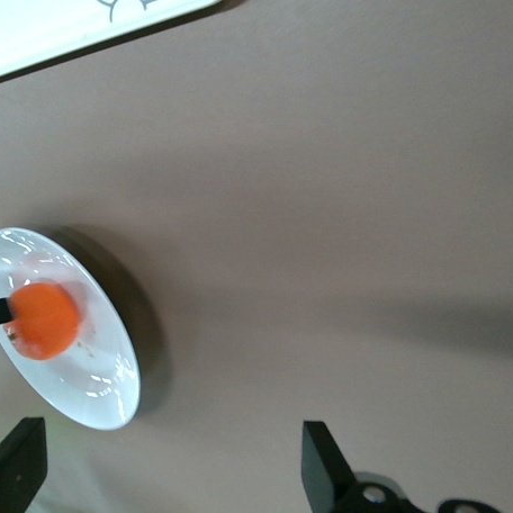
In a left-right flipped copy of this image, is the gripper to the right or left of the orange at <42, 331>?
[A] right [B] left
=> B
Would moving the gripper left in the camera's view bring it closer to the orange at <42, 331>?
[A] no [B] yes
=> B
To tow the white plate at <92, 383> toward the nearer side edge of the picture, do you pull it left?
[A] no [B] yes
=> B
